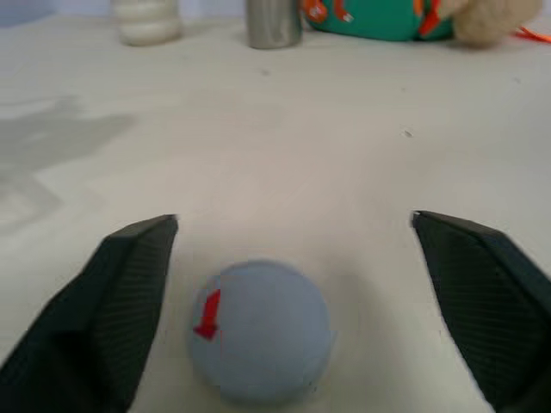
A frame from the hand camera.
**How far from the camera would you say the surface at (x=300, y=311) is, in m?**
about 0.129 m

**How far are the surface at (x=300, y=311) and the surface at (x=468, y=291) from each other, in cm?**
about 6.6 cm

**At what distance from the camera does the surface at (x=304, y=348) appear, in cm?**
about 11.8 cm

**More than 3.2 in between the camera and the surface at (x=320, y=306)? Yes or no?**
yes

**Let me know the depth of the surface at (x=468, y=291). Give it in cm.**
about 7.5 cm

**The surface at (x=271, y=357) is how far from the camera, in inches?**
about 4.5 in

